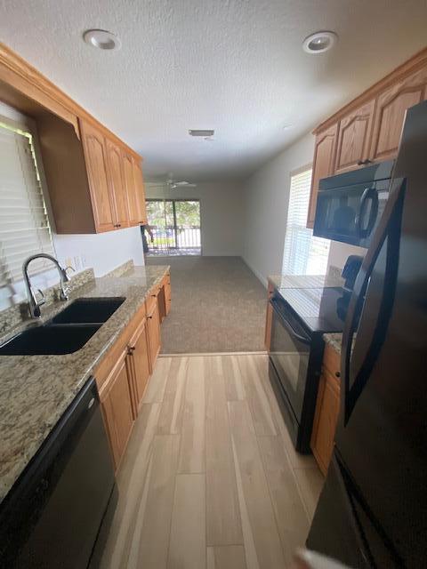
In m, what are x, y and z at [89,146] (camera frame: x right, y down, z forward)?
(-1.01, -1.12, 1.83)

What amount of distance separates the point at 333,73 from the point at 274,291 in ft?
5.06

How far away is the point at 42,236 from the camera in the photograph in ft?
5.73

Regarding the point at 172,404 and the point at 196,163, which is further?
the point at 196,163

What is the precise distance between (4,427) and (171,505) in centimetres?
107

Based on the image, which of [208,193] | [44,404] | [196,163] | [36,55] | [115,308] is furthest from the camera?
[208,193]

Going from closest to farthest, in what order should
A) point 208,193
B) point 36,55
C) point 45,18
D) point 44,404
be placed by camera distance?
point 44,404 → point 45,18 → point 36,55 → point 208,193

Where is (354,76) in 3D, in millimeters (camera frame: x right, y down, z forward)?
(941, -1392, 1500)

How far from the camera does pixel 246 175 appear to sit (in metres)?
6.11

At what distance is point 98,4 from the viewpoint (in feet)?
3.06

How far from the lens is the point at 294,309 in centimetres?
148

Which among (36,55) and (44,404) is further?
(36,55)

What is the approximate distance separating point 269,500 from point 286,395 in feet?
2.01

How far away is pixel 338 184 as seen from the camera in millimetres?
1380

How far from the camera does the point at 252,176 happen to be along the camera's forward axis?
6.09 meters

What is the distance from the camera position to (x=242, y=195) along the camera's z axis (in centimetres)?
739

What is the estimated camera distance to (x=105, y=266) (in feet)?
8.86

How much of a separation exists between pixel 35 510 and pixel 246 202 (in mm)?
7381

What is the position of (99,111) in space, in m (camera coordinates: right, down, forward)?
(-1.00, -1.51, 1.96)

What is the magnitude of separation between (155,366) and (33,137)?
2.19m

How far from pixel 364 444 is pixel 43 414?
1.02m

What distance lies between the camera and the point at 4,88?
4.03 ft

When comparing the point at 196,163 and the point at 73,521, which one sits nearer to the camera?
the point at 73,521
